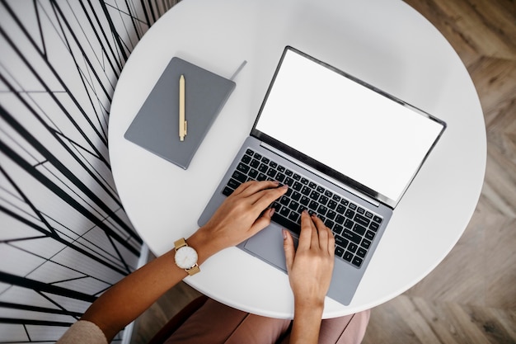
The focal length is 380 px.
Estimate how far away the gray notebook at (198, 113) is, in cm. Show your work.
Opposite edges: (204, 68), (153, 154)
Actual size across the line of sight ≈ 23.3 cm
Size in pixels = √((204 - 153)² + (154 - 68)²) = 100 px
Depth = focal length × actual size / size in pixels = 380 × 23.3 / 100 = 88.5 cm
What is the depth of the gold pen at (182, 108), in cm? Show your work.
Opposite edges: (183, 74), (182, 141)
Actual size across the line of sight ≈ 15.4 cm
Size in pixels = √((183 - 182)² + (141 - 74)²) = 67 px
Depth = focal length × actual size / size in pixels = 380 × 15.4 / 67 = 87.3 cm
